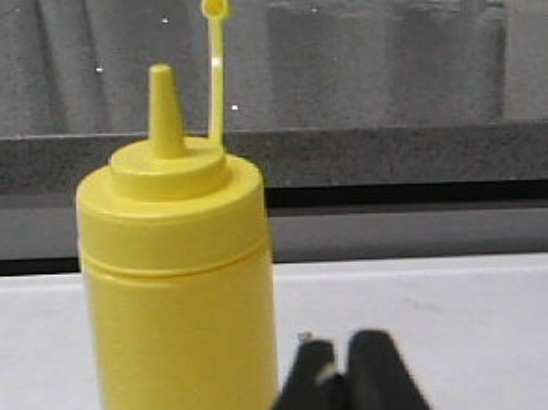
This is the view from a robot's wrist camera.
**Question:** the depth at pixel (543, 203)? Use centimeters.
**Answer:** Close to 60.8 cm.

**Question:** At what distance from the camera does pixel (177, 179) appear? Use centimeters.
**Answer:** Roughly 29.3 cm from the viewpoint.

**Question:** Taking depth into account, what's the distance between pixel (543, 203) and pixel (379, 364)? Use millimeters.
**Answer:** About 533 mm.

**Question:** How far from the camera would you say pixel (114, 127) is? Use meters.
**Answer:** 0.595 m.

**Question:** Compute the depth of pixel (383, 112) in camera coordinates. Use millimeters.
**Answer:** Its depth is about 598 mm.

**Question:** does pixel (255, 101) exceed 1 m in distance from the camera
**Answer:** no

